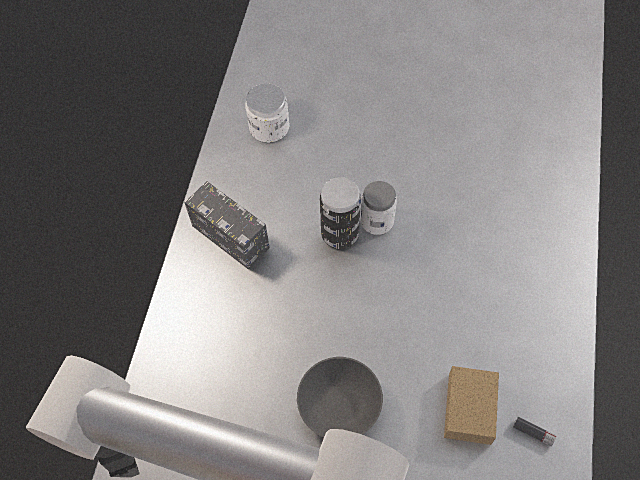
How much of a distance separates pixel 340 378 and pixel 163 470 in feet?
1.12

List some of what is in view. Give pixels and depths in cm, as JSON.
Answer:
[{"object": "bowl", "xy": [339, 396], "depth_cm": 135.9}, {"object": "box", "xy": [472, 405], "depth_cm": 130.4}]

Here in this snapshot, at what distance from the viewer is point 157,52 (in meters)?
3.00

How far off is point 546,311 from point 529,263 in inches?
4.03

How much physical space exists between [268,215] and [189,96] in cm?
148.6

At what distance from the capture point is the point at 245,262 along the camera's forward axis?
146.6cm

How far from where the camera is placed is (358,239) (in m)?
1.52

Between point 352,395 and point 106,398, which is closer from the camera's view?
point 106,398

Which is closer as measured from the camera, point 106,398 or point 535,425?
point 106,398

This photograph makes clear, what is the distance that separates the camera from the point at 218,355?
1.41 metres

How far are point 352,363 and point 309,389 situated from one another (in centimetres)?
8.8

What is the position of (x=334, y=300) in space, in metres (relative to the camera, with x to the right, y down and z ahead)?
(0.027, 0.115, 1.454)

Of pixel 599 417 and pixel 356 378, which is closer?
pixel 356 378

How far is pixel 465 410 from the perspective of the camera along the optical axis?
1.30 meters

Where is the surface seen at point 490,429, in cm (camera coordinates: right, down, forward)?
(28.5, 31.7, 128.3)

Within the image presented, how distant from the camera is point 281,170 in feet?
5.24

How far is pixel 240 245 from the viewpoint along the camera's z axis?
141.1 cm

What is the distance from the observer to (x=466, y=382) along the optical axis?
132.3 centimetres
